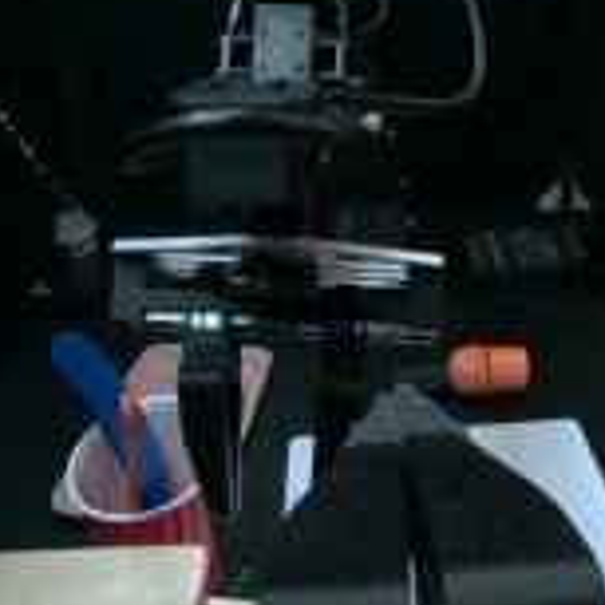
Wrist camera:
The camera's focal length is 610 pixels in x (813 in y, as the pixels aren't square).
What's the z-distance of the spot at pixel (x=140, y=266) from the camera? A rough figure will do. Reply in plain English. About 27 cm.
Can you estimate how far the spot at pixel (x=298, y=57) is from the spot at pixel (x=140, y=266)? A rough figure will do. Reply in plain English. Close to 10 cm.
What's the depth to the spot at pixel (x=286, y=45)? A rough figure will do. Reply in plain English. 30 cm from the camera.
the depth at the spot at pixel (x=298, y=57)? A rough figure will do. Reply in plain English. Its depth is about 30 cm.
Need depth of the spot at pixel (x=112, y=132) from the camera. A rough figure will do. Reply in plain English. The depth is 102 cm.
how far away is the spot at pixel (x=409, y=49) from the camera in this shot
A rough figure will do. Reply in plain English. Around 96 cm.
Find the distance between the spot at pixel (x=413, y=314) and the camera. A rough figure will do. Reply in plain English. It's about 27 cm away.
